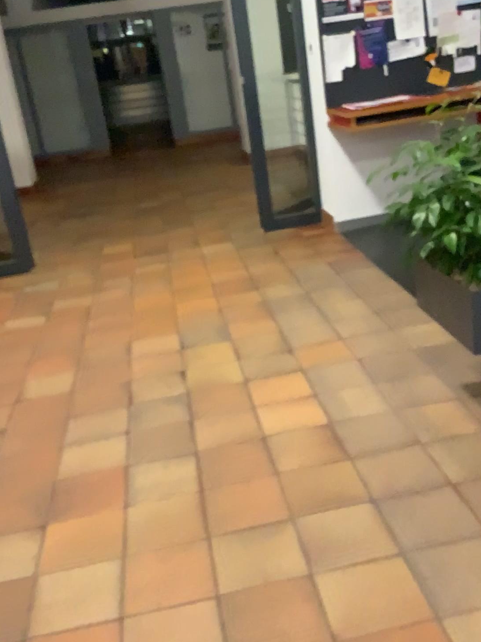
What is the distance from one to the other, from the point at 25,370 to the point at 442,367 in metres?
1.99

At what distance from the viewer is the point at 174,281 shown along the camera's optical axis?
15.0 feet

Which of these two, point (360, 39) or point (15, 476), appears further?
point (360, 39)

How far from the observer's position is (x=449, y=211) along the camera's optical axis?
86.3 inches

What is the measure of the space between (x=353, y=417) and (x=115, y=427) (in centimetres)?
94

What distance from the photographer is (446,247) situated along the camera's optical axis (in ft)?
7.18

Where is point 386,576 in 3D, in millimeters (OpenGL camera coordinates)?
(380, -661, -1873)

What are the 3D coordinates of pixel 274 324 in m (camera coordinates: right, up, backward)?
(0.17, -0.02, -3.67)

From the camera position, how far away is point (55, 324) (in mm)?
4131

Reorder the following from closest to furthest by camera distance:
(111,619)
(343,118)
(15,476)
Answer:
1. (111,619)
2. (15,476)
3. (343,118)

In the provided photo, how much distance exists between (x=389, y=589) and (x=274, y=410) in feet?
3.50

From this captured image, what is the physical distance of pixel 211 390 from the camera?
3058mm

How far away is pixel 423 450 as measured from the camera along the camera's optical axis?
2391mm

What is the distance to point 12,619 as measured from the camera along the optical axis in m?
1.94

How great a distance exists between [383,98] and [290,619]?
378 cm

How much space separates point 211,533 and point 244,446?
480 millimetres

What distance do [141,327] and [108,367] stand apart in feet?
1.62

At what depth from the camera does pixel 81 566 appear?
2092mm

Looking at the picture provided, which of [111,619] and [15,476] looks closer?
[111,619]

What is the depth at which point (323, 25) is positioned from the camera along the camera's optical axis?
15.4ft

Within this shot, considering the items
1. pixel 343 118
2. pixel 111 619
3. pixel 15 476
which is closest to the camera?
pixel 111 619

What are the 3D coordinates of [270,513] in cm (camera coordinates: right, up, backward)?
(9, -58, -220)
